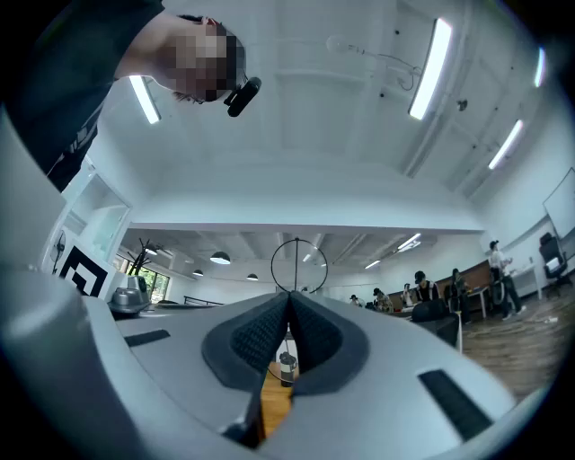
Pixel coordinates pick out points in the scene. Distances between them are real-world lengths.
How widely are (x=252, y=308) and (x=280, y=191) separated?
1.822 m

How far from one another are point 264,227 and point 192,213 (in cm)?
105.2

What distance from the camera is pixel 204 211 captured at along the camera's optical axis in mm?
1662

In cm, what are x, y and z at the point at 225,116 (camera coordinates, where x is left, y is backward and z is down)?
(98.1, -166.4, -173.4)

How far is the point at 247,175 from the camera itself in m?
1.987

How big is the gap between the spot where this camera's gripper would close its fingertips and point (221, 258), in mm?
3201

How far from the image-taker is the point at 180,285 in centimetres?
486.5

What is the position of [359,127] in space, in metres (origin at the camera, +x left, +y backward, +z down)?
(-1.162, -1.747, -1.613)

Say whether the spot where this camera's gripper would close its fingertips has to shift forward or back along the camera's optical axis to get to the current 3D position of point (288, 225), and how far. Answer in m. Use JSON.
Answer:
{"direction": "forward", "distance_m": 1.474}

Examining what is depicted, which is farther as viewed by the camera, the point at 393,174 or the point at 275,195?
the point at 393,174

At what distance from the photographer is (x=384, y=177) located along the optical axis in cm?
203.3

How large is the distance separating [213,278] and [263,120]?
19.479 feet

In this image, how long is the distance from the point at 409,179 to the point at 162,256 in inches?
292.70

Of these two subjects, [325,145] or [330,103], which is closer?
[330,103]

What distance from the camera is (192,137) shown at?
186.5 centimetres

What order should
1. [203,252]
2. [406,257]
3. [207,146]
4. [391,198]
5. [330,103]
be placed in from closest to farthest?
[330,103], [391,198], [207,146], [406,257], [203,252]

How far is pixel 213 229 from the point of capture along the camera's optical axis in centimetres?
168.9

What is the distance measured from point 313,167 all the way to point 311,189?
19.84 inches

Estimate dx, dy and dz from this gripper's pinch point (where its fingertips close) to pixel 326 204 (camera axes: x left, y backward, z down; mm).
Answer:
(-510, -1604, -346)

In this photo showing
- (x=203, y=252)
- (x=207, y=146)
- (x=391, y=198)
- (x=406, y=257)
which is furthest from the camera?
(x=203, y=252)

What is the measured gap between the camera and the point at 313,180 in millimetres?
1940

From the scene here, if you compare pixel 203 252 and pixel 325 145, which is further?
pixel 203 252

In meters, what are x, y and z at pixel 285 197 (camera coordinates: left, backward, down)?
(0.033, -1.764, -0.393)

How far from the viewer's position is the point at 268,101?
5.034ft

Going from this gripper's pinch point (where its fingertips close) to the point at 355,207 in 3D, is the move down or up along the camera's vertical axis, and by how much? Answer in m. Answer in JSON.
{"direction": "up", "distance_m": 0.305}

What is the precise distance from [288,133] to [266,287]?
5286mm

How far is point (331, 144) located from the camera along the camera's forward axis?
2.066 m
